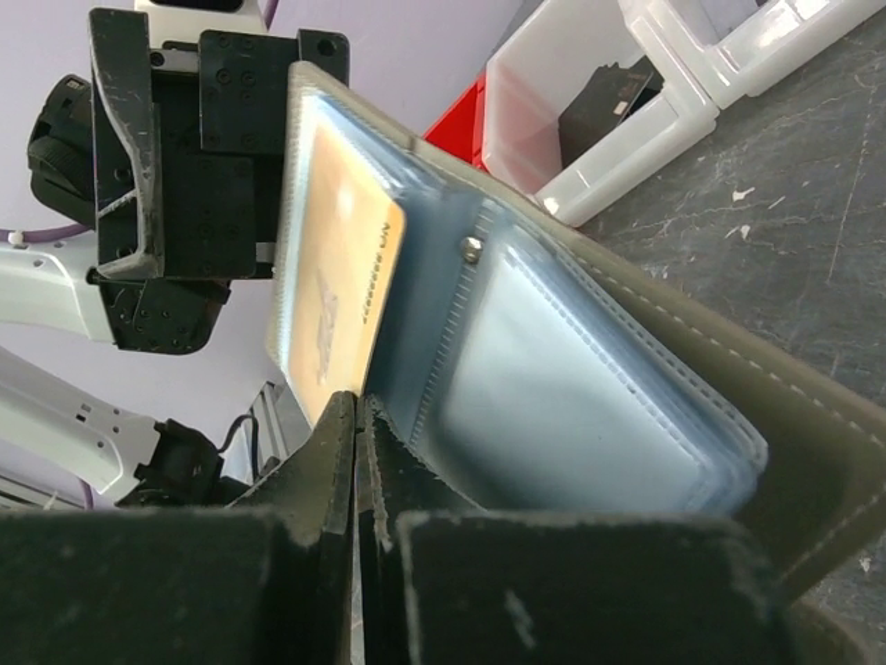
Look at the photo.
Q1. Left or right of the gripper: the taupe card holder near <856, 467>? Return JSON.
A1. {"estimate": "right"}

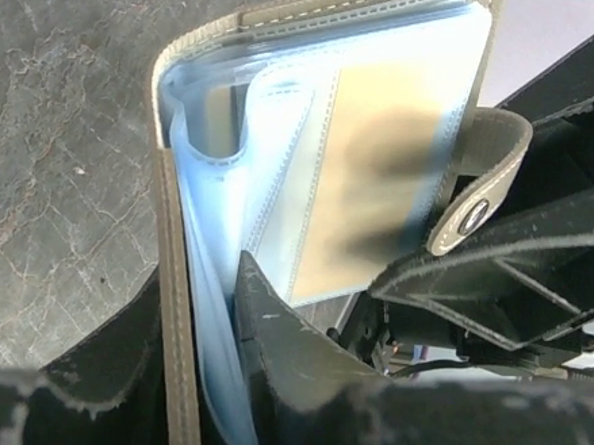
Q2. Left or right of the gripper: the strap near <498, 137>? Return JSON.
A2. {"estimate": "right"}

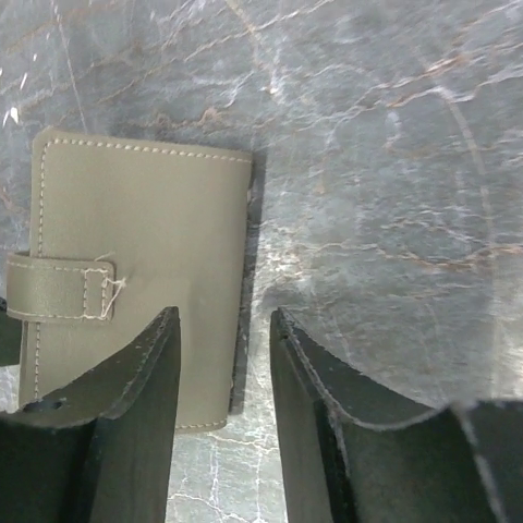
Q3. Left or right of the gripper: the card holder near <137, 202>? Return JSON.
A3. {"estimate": "left"}

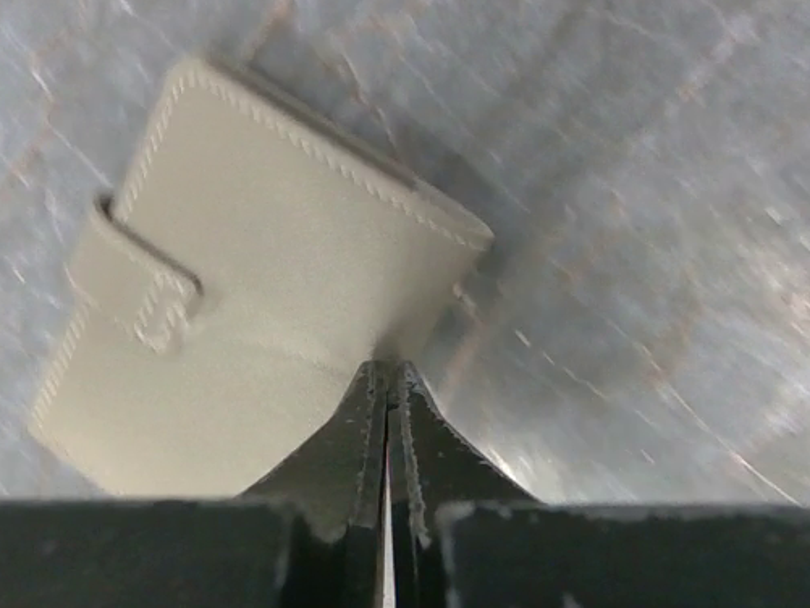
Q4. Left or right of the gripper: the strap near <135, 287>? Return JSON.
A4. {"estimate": "left"}

